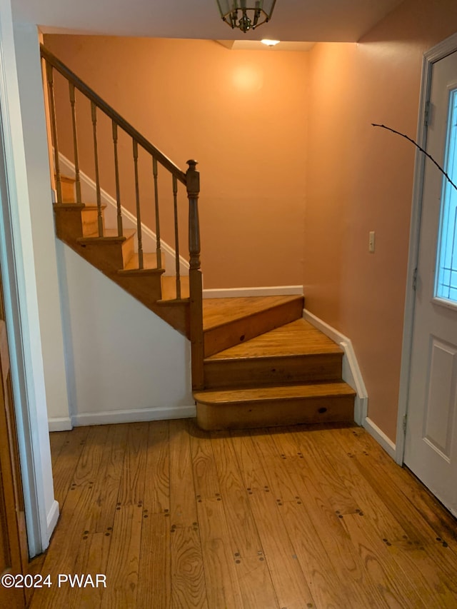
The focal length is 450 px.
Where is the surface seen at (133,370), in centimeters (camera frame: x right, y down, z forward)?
(-63, 43, 294)

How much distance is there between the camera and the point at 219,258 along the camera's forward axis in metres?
3.94

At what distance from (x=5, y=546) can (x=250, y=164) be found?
3255 mm

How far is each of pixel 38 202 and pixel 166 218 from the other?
52.3 inches

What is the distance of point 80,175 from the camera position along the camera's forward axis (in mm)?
3664

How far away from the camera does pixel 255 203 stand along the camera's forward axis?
154 inches

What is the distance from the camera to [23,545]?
64.1 inches

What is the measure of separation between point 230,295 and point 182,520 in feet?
7.38

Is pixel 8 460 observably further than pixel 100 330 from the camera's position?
No

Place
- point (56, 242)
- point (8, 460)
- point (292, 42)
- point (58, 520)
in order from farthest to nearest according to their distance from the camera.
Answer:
point (292, 42), point (56, 242), point (58, 520), point (8, 460)

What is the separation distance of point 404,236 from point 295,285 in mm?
1825

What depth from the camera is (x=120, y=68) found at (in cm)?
351

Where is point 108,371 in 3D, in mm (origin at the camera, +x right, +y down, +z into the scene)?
(-789, 440, 2918)

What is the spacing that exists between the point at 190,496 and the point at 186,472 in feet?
0.70

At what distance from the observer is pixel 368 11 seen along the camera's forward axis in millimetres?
2295

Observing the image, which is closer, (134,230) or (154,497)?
(154,497)

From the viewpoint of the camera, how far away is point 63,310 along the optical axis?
2797 mm

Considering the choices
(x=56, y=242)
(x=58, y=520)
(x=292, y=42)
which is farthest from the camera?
(x=292, y=42)

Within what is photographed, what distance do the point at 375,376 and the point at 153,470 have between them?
55.2 inches

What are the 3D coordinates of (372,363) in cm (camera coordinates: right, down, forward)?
(88, 36, 272)

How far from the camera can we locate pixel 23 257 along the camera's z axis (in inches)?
66.7

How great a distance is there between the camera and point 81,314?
111 inches

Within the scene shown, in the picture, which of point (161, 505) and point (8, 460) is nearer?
point (8, 460)
